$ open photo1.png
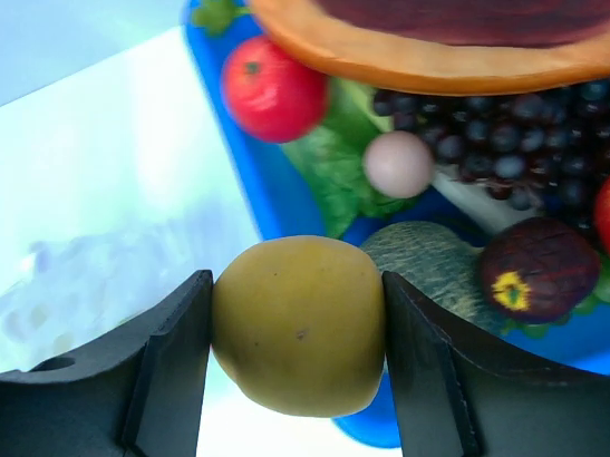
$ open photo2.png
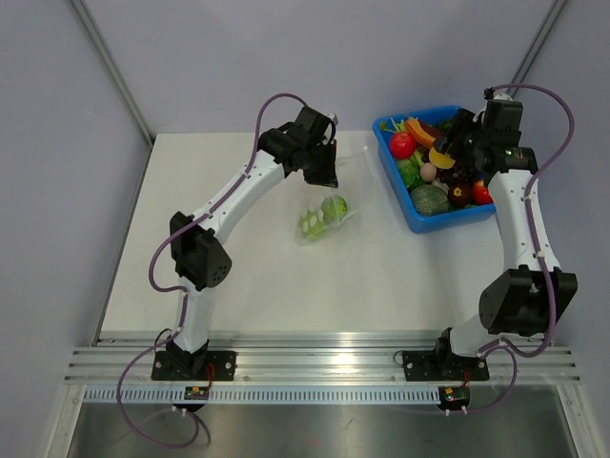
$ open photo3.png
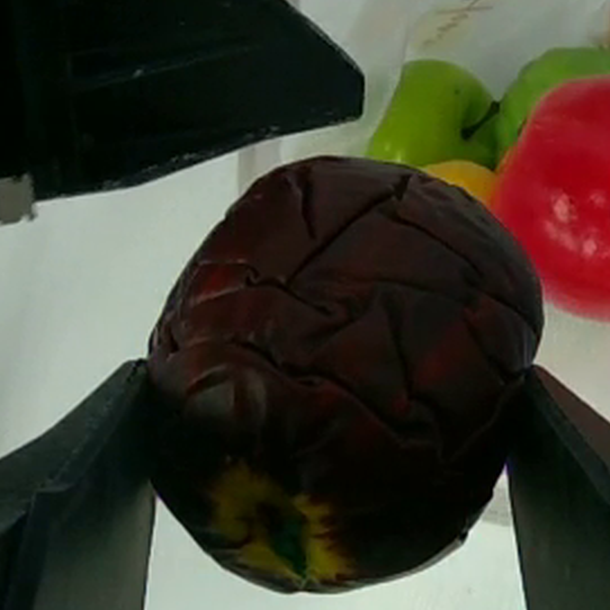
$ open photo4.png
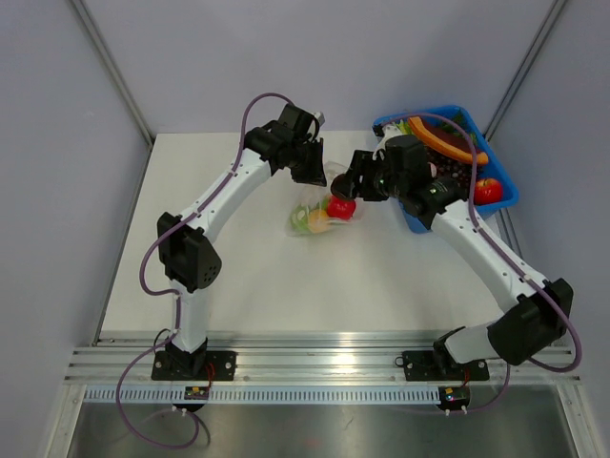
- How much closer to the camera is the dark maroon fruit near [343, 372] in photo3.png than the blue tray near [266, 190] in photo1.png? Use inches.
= 8.5
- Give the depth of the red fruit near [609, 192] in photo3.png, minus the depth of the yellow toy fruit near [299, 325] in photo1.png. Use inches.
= 6.3
